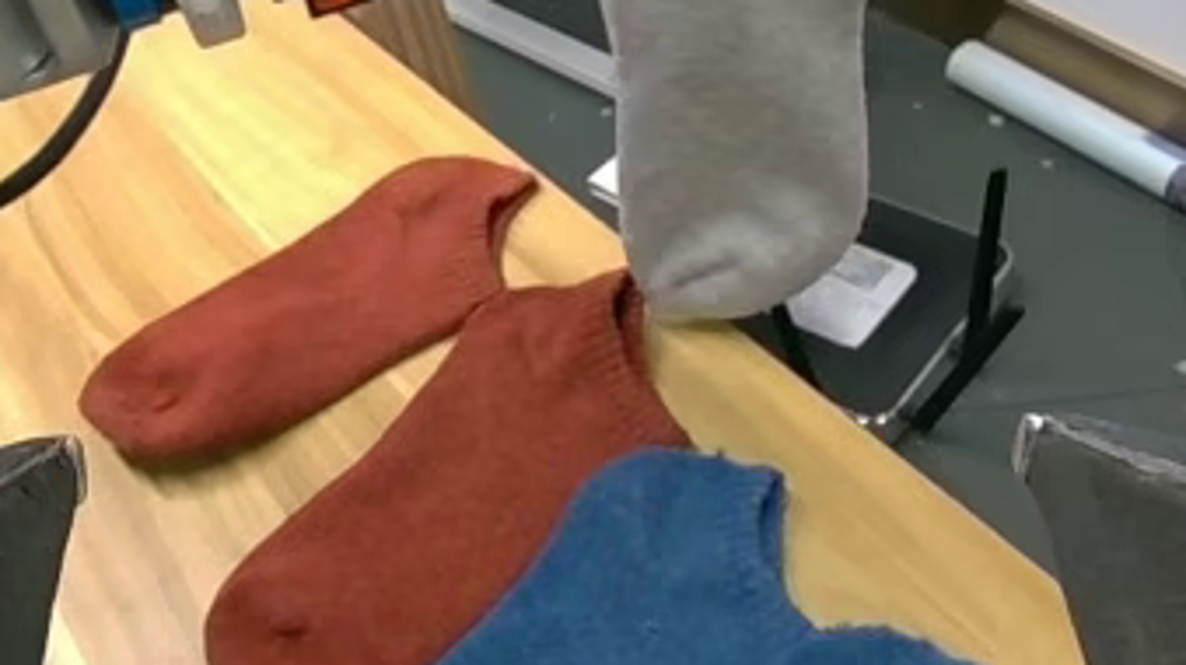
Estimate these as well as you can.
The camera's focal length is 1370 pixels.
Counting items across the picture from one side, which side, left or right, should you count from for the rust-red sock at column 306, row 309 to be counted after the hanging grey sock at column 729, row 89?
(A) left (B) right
(B)
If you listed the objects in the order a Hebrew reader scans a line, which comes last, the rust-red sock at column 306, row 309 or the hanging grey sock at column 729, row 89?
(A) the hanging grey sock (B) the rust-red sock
(B)
